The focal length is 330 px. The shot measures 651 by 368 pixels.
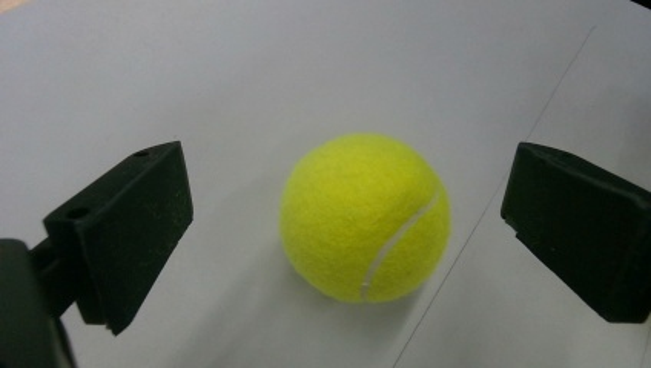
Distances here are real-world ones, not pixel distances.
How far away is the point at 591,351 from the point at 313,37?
23.2cm

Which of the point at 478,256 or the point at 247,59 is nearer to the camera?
the point at 478,256

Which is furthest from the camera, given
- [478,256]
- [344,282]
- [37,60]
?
[37,60]

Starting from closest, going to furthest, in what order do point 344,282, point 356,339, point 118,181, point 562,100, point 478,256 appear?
1. point 118,181
2. point 344,282
3. point 356,339
4. point 478,256
5. point 562,100

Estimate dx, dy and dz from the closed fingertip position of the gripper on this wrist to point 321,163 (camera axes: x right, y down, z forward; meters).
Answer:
(-0.006, -0.002, 0.006)

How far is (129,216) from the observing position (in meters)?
0.07

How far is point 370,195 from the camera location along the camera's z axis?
4.07 inches

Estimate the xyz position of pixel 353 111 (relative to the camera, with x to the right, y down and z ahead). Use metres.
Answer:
(0.017, -0.044, 0.201)

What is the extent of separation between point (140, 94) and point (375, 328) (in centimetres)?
17.6

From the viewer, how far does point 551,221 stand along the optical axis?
0.06 m

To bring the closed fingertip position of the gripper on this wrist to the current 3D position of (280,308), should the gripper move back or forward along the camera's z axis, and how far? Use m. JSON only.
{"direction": "forward", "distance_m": 0.037}

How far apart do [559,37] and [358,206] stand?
264 mm

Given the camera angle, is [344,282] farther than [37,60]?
No

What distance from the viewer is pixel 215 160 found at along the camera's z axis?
174mm

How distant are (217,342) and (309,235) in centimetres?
6.8

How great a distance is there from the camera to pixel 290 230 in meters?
0.12

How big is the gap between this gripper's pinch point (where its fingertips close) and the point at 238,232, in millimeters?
74

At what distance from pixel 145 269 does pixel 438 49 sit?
0.764 feet

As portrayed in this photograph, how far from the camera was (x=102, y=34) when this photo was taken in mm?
205

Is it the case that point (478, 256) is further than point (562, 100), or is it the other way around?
point (562, 100)

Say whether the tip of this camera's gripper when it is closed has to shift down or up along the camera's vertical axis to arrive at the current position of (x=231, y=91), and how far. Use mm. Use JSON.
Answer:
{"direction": "up", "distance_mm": 50}

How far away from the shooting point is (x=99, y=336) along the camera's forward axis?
132 millimetres

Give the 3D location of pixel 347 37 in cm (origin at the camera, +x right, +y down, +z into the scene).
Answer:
(1.6, -10.2, 23.1)

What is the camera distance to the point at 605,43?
26.2 centimetres

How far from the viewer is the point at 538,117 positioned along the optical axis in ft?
0.71

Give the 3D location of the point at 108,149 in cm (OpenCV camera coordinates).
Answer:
(-11.1, -1.8, 16.9)

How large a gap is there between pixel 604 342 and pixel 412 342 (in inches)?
3.66
